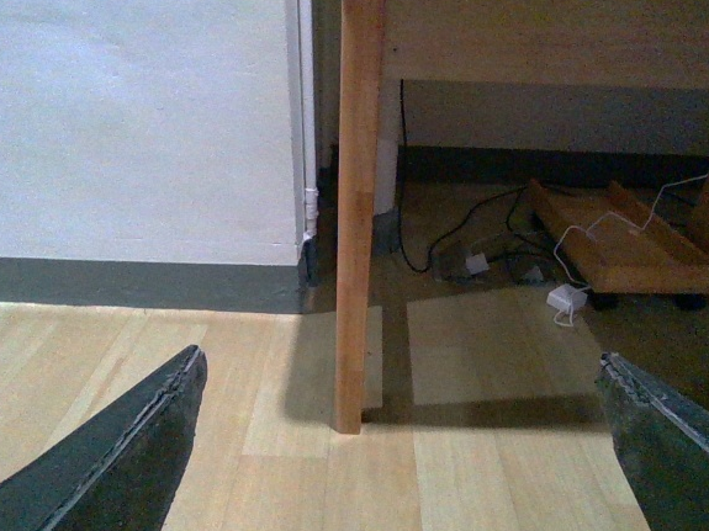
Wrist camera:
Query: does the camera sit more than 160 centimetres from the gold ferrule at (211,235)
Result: not visible
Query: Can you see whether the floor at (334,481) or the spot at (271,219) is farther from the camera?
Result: the spot at (271,219)
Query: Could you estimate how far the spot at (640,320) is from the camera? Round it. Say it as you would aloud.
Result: ninety-nine centimetres
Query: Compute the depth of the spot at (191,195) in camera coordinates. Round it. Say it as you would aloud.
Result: eighty-seven centimetres
